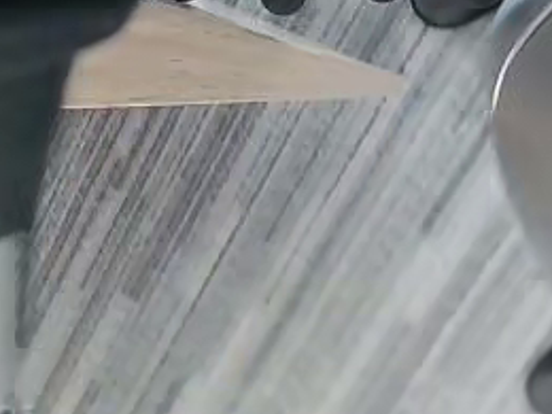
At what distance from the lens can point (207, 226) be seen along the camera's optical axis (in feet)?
2.233

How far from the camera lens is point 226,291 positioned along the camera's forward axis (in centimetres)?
69.2

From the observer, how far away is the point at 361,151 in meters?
0.633

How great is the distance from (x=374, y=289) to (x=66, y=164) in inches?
13.42

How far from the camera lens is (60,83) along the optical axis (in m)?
0.065

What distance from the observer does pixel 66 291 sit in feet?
2.396

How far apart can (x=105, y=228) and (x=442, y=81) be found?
372 millimetres

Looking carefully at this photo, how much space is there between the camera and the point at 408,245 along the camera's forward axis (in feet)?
2.110

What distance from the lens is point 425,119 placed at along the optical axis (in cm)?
61.5

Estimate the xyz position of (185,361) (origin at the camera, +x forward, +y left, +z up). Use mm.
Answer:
(719, 96, -161)

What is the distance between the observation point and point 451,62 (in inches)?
23.60

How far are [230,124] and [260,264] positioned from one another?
0.470 ft

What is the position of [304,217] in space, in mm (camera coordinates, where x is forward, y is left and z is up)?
(658, -27, -10)

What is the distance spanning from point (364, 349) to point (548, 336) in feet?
0.552

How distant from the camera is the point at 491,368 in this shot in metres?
0.653

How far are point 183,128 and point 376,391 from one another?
321 mm

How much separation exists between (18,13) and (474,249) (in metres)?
0.615

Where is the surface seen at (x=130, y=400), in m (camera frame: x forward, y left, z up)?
(0.743, 0.158, -0.207)
